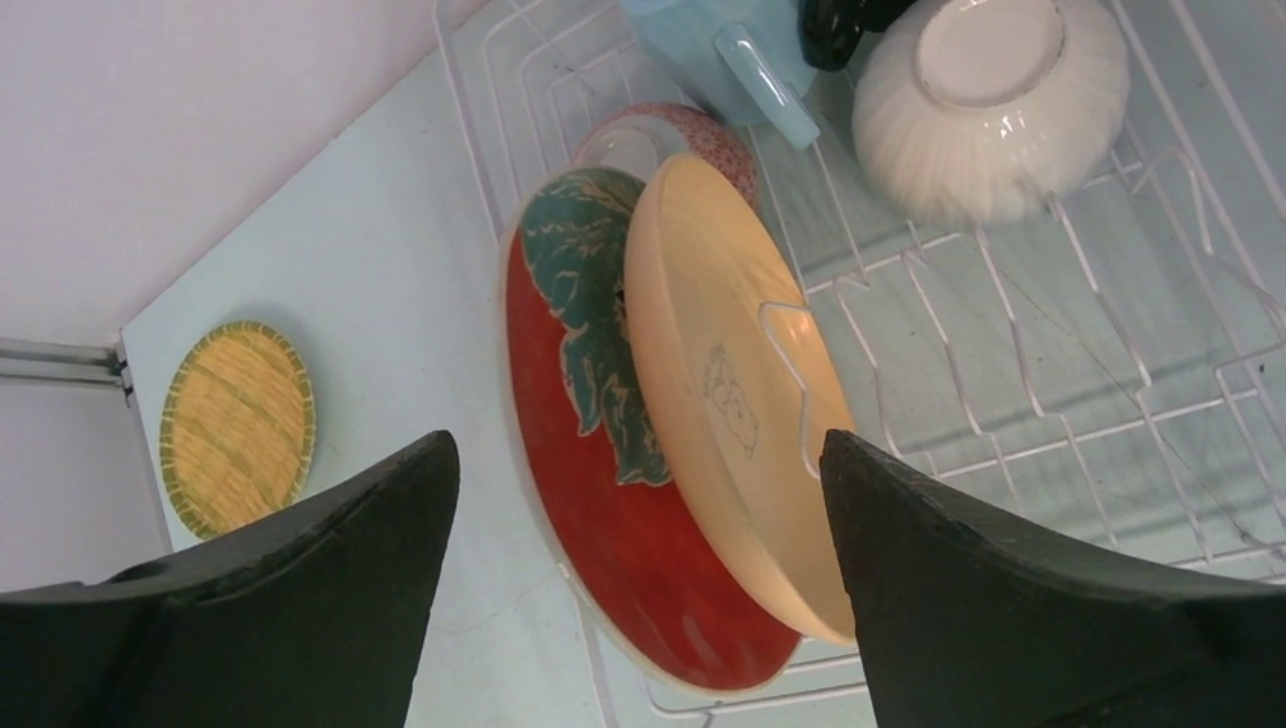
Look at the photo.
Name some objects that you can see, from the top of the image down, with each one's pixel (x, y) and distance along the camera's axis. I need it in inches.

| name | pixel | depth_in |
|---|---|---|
| light blue plastic cup | [743, 62] | 11.6 |
| white bowl | [968, 112] | 10.3 |
| red patterned bowl | [637, 140] | 12.9 |
| white wire dish rack | [1107, 367] | 12.2 |
| beige plate | [742, 390] | 10.8 |
| beige plate | [237, 440] | 20.9 |
| red plate | [610, 501] | 8.8 |

